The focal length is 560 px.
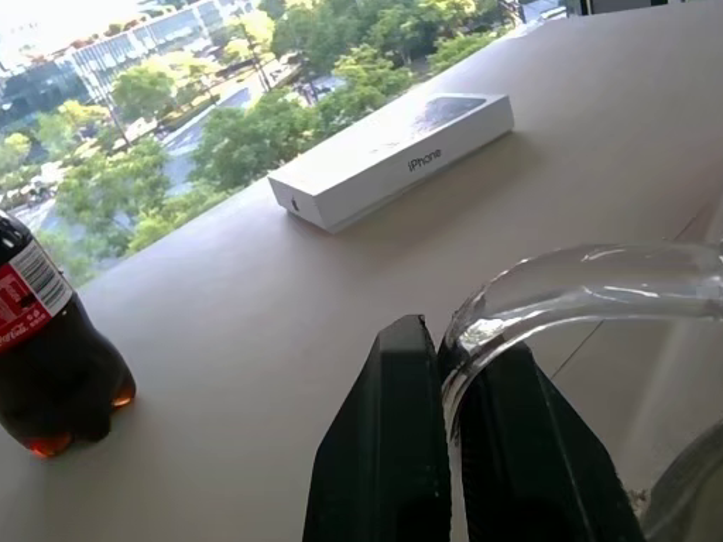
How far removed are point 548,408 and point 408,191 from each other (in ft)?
1.069

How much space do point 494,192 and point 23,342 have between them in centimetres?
25.8

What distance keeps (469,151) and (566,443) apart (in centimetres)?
35.2

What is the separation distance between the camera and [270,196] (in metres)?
0.481

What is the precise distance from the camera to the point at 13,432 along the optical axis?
0.261 metres

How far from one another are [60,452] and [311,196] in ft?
0.666

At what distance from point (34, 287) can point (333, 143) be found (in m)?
0.259

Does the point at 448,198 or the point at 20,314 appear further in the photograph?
the point at 448,198

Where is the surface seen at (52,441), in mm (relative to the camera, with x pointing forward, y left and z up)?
(264, 144, -80)

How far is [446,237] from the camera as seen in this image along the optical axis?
0.315m

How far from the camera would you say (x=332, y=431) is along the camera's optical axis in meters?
0.070

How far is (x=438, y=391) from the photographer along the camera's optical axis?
7.1cm

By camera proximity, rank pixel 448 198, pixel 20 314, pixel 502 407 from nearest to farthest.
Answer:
pixel 502 407
pixel 20 314
pixel 448 198

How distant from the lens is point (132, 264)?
46.7 centimetres

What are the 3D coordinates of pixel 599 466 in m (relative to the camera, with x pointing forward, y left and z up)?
(0.063, -0.028, -0.023)

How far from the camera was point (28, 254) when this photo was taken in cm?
23.6

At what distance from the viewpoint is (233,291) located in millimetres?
358

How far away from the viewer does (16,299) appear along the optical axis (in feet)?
0.757

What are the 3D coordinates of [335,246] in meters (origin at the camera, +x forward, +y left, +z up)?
(0.359, 0.016, 0.016)

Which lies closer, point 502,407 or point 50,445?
point 502,407

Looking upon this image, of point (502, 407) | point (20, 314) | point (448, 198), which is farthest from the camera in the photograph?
point (448, 198)

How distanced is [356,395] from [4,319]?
0.693 ft
